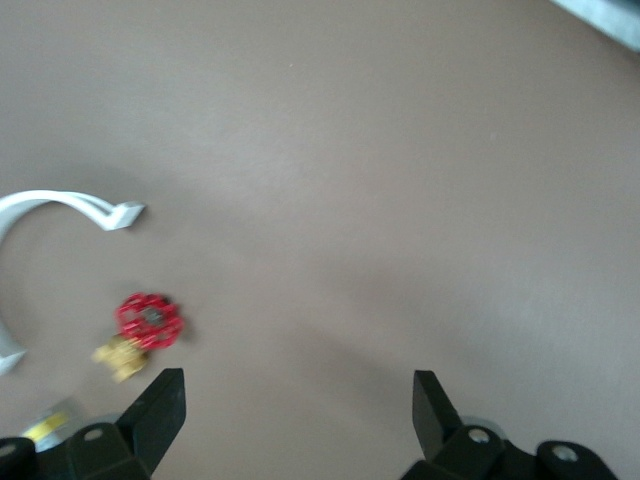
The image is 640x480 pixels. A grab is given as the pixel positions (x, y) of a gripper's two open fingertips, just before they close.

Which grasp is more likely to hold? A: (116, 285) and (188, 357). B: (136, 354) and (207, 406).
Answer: A

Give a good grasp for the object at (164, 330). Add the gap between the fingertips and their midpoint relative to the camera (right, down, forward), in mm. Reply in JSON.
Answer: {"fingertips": [[131, 344], [177, 289]], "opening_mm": 62, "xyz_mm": [-140, 60, 320]}

